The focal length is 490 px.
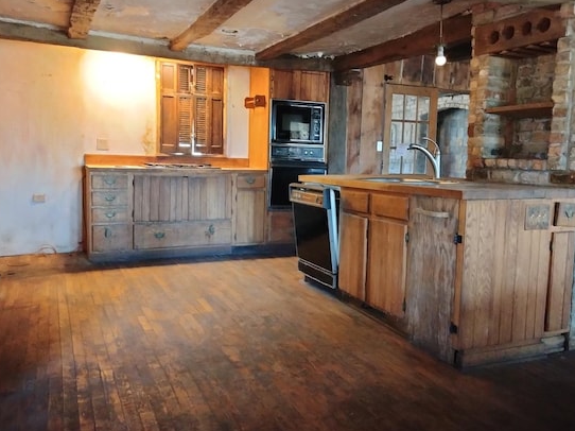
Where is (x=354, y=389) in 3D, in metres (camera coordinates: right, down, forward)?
(0.33, 0.85, 2.45)

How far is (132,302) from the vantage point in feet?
12.2

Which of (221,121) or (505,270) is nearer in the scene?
(505,270)

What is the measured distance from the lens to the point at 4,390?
232 centimetres

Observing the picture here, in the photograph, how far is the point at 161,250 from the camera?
5162 millimetres

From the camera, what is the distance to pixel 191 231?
5.27 metres

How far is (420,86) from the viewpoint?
6.48 m

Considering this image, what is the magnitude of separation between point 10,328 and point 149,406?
1.45 m

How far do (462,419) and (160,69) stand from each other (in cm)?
466

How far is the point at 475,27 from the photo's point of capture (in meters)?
3.50

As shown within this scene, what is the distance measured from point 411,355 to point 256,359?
0.90 metres

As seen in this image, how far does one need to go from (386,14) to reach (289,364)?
2825 mm

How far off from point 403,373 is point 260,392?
2.60 ft

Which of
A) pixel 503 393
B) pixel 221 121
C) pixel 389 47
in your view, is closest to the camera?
pixel 503 393

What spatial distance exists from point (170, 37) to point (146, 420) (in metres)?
3.89

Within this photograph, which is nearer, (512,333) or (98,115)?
(512,333)

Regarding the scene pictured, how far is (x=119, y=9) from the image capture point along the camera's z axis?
13.0ft

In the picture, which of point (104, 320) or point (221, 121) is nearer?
point (104, 320)

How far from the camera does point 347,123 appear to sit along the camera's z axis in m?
6.00

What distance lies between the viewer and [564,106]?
2.98m

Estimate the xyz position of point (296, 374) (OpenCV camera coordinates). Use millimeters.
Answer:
(46, 826, 2592)

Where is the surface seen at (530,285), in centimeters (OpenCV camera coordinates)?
(140, 40, 286)

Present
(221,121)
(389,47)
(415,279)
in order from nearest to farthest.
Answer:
(415,279)
(389,47)
(221,121)
